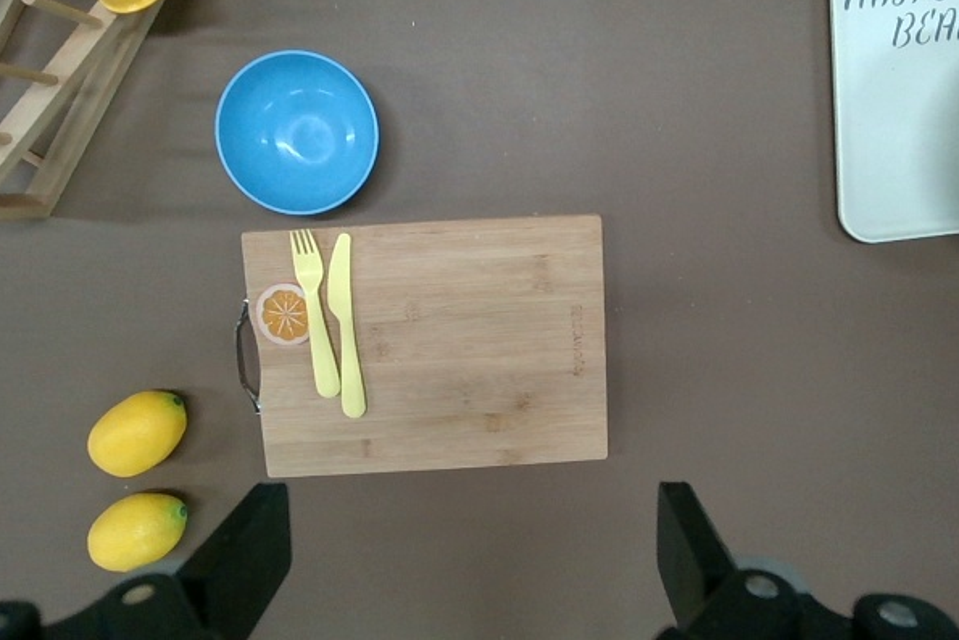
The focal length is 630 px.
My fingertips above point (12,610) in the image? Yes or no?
yes
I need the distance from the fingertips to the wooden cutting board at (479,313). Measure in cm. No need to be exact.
approximately 42 cm
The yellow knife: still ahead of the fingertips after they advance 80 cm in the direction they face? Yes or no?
no
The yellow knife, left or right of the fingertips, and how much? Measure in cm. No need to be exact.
15 cm to the left
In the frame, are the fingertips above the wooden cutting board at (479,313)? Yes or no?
no
